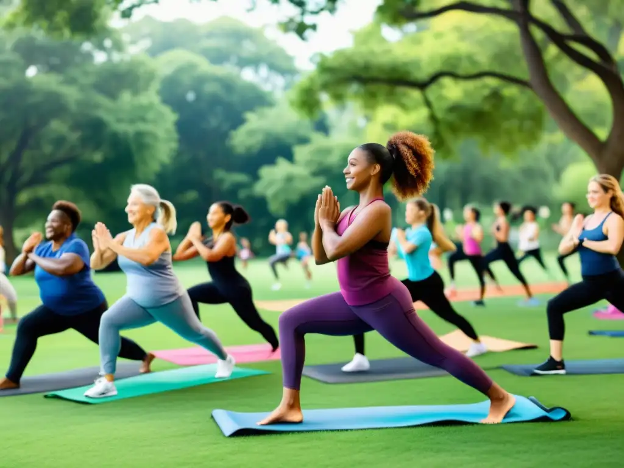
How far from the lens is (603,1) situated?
22.7m

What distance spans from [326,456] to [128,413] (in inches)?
73.8

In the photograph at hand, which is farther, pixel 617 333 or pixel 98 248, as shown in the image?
pixel 617 333

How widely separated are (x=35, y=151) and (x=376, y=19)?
1912 centimetres

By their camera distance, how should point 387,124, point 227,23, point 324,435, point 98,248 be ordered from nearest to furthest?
point 324,435 < point 98,248 < point 387,124 < point 227,23

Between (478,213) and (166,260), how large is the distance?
916cm

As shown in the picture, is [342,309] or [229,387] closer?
[342,309]

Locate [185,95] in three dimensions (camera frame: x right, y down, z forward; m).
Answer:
(-7.57, -8.30, 48.72)

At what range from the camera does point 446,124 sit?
20500 millimetres

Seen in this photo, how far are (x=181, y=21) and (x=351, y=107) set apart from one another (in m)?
16.0

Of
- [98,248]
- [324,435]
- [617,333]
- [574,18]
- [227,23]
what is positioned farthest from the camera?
[227,23]

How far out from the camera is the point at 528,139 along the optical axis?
21.3 m

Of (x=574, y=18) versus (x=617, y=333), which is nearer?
(x=617, y=333)

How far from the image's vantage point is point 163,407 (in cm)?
594

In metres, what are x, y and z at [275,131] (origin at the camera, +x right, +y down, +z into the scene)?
(-2.11, -5.84, 46.56)

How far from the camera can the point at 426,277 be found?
25.8 ft

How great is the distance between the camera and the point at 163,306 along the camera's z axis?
646cm

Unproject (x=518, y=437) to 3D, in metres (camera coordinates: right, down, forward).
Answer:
(1.23, 1.20, 4.82)

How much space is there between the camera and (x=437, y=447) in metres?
4.61

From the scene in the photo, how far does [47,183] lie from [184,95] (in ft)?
57.6

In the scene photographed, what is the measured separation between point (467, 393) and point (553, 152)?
43.8 m

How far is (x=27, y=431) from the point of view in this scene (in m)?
5.24

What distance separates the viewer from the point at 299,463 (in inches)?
170
